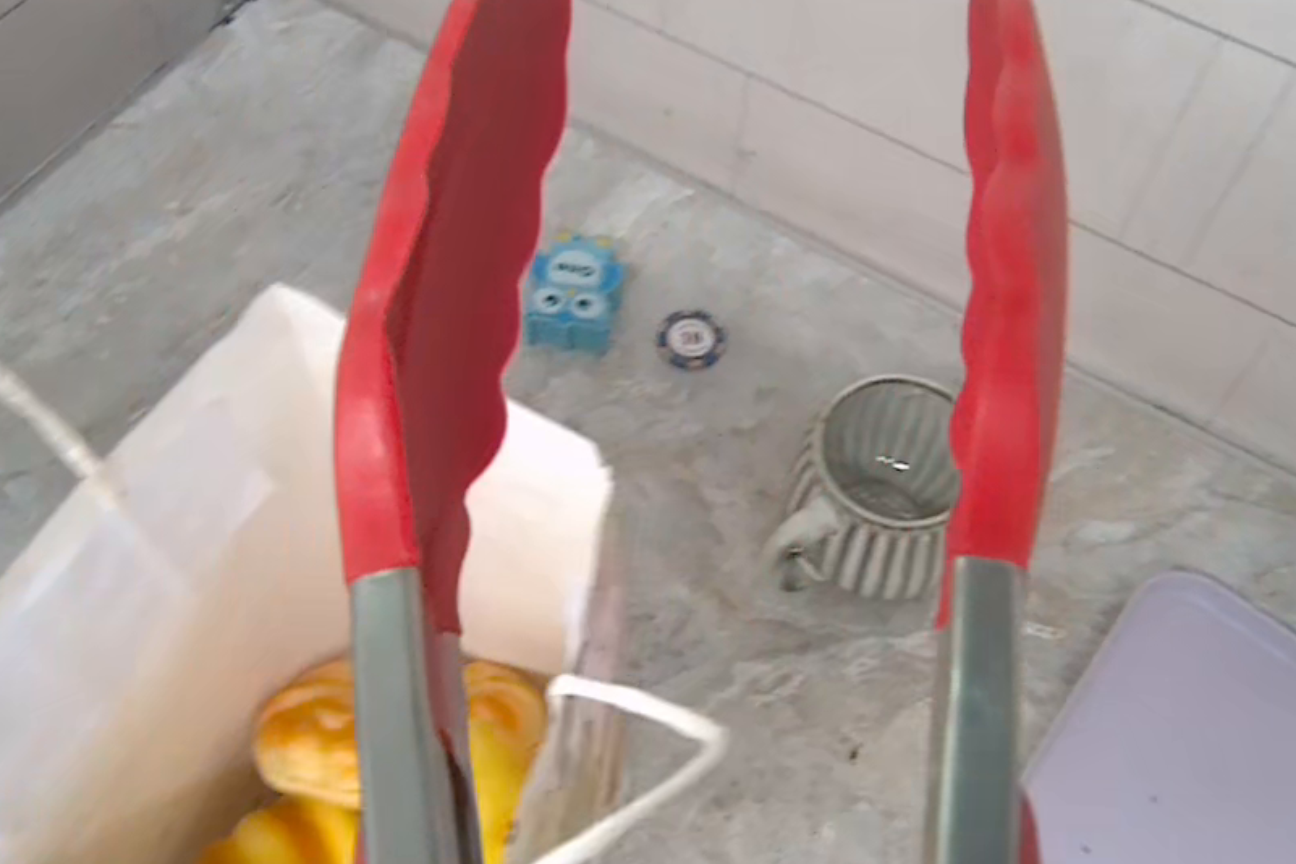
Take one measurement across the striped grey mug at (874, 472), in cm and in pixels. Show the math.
Physical size ≈ 10.5 cm
Edges: (846, 588), (898, 376)
Size in pixels = √((898 − 846)² + (588 − 376)²) = 218 px
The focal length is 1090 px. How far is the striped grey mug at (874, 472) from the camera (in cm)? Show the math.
Distance = focal length × physical size / size in pixels = 1090 × 10.5 / 218 = 52.5 cm
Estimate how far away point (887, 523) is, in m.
0.51
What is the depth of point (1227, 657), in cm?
57.4
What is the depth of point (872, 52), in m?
0.60
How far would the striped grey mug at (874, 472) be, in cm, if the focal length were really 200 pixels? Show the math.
Distance = focal length × physical size / size in pixels = 200 × 10.5 / 218 = 9.6 cm
